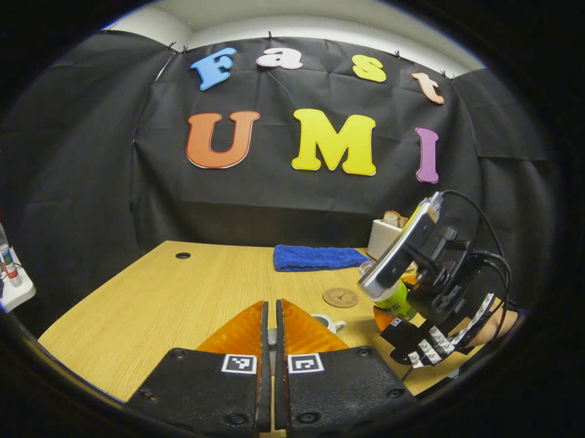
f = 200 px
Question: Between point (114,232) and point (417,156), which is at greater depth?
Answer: point (417,156)

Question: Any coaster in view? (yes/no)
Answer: Yes

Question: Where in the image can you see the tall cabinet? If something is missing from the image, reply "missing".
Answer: missing

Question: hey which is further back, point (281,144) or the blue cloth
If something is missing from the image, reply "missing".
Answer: point (281,144)

